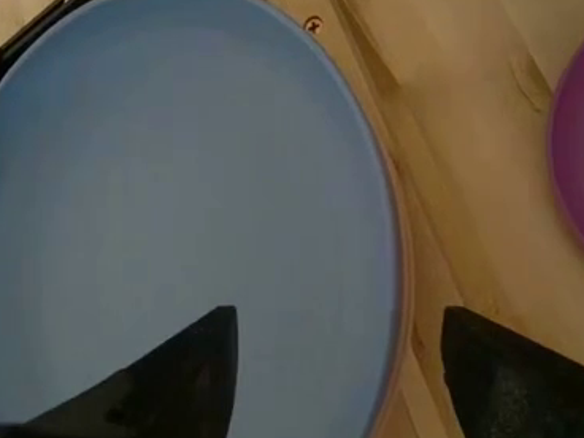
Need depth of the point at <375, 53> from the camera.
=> about 38.0 centimetres
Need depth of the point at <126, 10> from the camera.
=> about 18.1 centimetres
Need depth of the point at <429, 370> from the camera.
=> about 31.7 centimetres
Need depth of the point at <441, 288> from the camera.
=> about 32.4 centimetres
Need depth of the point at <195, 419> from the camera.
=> about 7.4 centimetres
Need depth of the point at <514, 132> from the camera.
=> about 32.2 centimetres
